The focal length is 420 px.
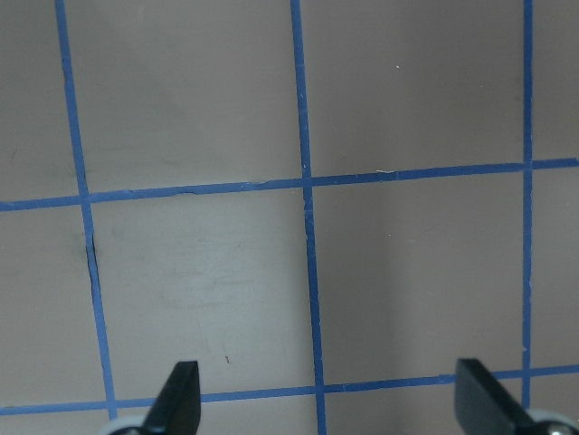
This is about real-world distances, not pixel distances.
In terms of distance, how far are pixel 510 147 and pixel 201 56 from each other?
34.4cm

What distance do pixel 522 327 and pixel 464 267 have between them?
0.100 metres

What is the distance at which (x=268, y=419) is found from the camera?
48.7 cm

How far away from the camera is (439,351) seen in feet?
1.574

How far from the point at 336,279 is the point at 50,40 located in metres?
0.394

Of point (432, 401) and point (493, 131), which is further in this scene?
point (432, 401)

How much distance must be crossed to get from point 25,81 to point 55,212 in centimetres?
14.0

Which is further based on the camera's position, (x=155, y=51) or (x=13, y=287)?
(x=13, y=287)

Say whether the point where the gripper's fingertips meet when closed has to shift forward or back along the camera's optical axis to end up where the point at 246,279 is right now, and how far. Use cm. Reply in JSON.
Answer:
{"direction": "forward", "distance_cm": 30.6}

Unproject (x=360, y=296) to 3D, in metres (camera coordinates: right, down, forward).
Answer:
(0.075, 0.090, 0.471)

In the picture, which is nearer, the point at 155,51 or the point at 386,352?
the point at 155,51

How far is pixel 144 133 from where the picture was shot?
444 mm

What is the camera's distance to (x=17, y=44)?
431mm

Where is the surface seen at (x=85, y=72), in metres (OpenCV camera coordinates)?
(-0.217, -0.150, 0.436)

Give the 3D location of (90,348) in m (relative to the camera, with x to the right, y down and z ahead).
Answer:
(-0.230, 0.149, 0.473)

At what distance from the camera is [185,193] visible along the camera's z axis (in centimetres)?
45.3

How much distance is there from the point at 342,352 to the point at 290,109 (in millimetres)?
278

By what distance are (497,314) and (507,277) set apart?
0.145ft

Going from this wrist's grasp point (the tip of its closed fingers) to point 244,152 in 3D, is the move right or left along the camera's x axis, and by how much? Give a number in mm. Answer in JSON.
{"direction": "left", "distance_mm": 64}

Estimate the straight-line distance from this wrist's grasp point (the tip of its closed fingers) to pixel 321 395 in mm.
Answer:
357

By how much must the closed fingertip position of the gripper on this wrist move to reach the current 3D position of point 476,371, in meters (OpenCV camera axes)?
(0.046, -0.009, -0.027)

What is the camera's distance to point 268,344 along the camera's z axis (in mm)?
476

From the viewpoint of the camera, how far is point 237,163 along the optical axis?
1.476 ft

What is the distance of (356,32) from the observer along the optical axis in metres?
0.435

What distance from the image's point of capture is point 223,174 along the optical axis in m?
0.451
